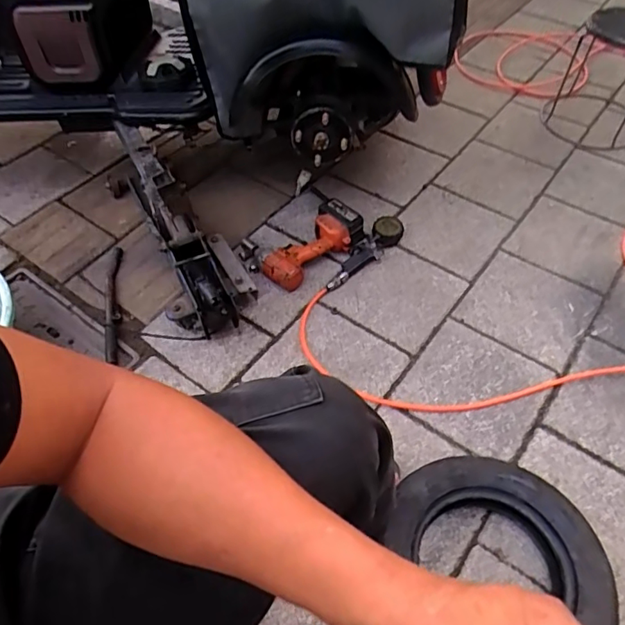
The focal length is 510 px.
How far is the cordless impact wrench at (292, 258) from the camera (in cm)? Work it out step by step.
Edge pixels: (255, 267), (361, 216)
True span across the line of sight ≈ 26.6 cm
Span in the image = √((361 - 255)² + (267 - 216)²) = 118 px
Distance from the camera = focal length · true span / span in the image = 510 · 26.6 / 118 = 115.0 cm
